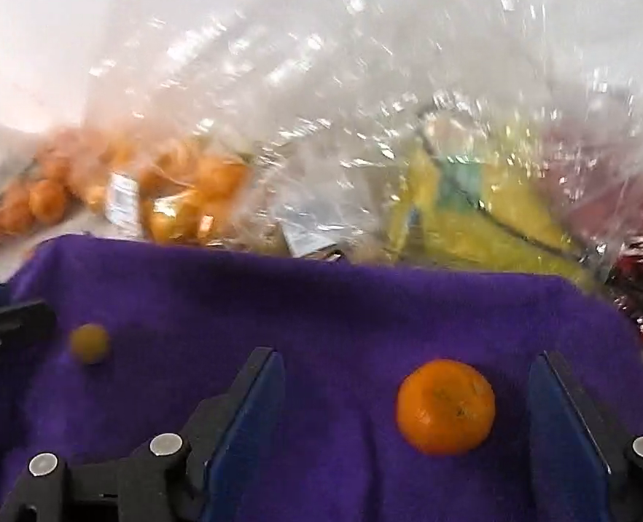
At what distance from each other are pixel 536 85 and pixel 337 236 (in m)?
0.141

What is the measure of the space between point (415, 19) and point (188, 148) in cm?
17.8

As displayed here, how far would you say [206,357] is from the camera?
240 mm

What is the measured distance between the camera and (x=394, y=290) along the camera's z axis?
216 mm

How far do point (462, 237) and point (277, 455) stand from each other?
14.4cm

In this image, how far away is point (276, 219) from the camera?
10.34 inches

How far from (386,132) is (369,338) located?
0.369ft

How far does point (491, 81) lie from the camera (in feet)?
0.695

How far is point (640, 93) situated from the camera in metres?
0.221

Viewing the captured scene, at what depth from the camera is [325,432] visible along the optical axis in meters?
0.201

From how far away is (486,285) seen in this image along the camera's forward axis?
0.202 metres

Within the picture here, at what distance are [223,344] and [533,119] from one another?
0.203 m

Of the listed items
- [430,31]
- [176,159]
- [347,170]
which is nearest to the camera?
[430,31]

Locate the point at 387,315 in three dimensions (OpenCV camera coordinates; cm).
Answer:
(3.2, 2.7, 22.0)

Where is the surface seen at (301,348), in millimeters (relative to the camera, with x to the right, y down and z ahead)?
(-11, 45, 233)

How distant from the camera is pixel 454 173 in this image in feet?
0.741

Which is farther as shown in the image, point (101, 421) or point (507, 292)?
point (101, 421)

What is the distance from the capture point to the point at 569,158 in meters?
0.185

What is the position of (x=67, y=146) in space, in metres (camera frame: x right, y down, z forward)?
(-0.251, -0.104, 0.376)

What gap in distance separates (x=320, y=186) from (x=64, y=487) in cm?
21.4

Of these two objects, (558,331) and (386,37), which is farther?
(386,37)

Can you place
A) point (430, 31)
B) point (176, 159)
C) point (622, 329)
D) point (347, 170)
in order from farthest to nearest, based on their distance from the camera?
point (176, 159)
point (347, 170)
point (430, 31)
point (622, 329)

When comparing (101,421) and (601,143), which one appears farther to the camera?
(101,421)
